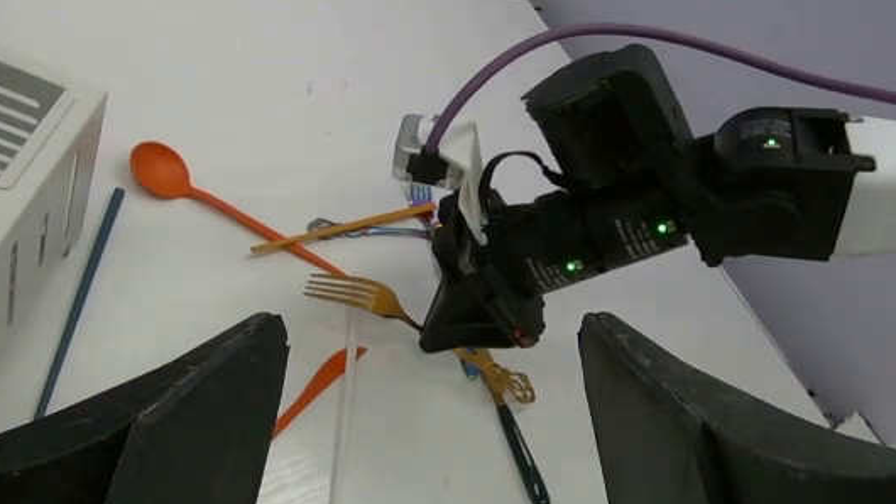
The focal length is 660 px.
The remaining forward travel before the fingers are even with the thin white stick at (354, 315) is 7.6 inches.
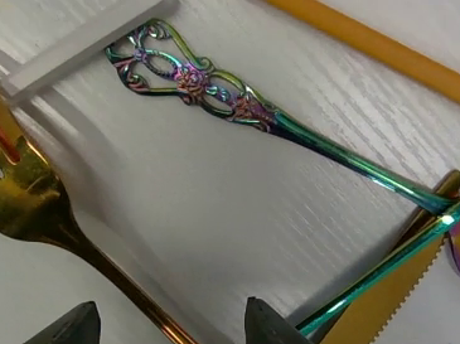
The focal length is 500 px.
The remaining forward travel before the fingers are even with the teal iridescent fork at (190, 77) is 1.7 inches.
